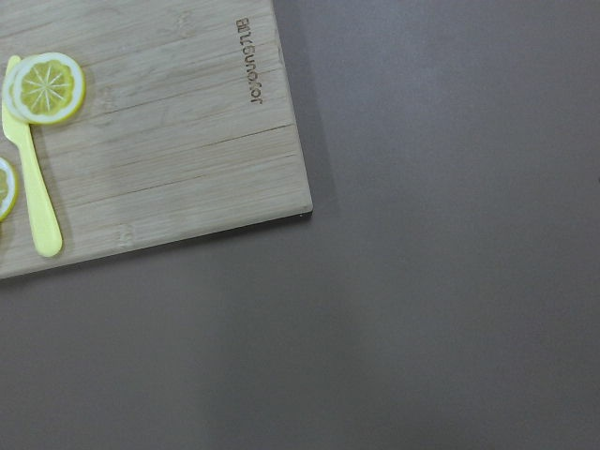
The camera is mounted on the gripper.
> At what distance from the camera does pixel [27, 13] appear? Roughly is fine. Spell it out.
thirty-seven centimetres
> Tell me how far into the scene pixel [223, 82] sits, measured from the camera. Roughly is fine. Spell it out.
thirty-three centimetres
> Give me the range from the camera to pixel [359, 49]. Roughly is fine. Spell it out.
thirty-four centimetres
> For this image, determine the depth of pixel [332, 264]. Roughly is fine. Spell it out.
thirty-two centimetres
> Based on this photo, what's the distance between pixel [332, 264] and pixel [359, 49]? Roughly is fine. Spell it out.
seventeen centimetres
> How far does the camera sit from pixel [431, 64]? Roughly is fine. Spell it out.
thirty-three centimetres
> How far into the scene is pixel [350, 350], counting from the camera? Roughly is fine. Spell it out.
thirty-two centimetres
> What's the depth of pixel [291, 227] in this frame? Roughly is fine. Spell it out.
thirty-three centimetres
